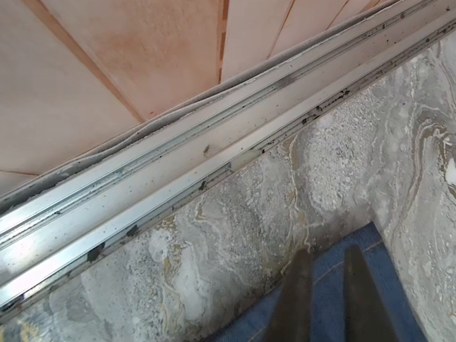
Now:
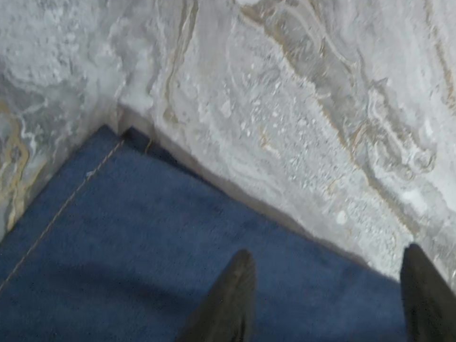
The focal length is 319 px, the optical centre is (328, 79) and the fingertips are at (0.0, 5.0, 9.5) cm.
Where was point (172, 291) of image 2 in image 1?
out of view
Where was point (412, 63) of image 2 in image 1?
out of view
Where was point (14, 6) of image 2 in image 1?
[325, 152]
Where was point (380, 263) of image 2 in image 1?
out of view
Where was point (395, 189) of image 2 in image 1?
out of view
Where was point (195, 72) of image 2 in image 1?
[412, 228]
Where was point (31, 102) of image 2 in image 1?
[315, 219]
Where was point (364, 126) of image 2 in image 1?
out of view
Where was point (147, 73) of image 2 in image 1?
[383, 219]
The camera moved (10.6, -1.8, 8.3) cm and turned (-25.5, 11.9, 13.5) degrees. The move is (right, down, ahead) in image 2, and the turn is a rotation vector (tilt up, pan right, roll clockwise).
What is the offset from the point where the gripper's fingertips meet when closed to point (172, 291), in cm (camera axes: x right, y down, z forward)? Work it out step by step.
Same point in image 1: out of view, so can't triangulate
Depth ≈ 19.8 cm
Right of the camera ≈ -9.7 cm
Down from the camera ≈ 12.4 cm
From the fingertips = (right, down, depth) − fingertips = (-9.7, 12.4, 19.8) − (0.0, 5.0, 9.5) = (-9.7, 7.4, 10.3) cm
Is that point where the fingertips would close? no
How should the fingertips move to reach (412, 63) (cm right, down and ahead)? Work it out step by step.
Same point in image 1: out of view, so can't triangulate
Depth ≈ 29.3 cm
Right of the camera ≈ 7.7 cm
Down from the camera ≈ -1.3 cm
From the fingertips = (right, down, depth) − fingertips = (7.7, -1.3, 29.3) − (0.0, 5.0, 9.5) = (7.7, -6.3, 19.8) cm
Is that point where the fingertips would close? no
